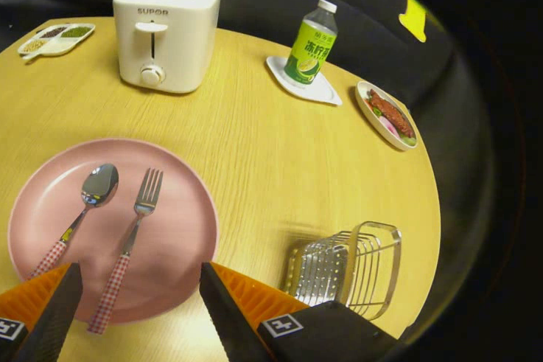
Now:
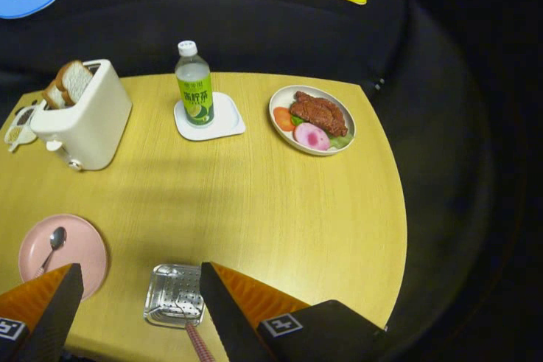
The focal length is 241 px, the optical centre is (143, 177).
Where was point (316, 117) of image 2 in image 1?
[392, 114]
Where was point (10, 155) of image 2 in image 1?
[22, 67]
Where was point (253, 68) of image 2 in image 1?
hidden
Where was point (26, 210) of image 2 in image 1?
[35, 133]
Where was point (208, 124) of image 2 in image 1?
[307, 86]
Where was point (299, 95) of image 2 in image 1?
[372, 92]
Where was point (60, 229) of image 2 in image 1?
[109, 168]
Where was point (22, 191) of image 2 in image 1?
[33, 107]
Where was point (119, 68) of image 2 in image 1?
hidden
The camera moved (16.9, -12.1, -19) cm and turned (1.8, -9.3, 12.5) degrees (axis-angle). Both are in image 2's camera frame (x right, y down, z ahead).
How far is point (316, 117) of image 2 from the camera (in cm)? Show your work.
Same point in image 1: (392, 114)
Lens distortion: too large to triangulate
Depth by eye ≈ 38.6 cm
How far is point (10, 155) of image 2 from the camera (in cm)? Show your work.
Same point in image 1: (22, 67)
Lens distortion: too large to triangulate
Depth by eye ≈ 65.7 cm
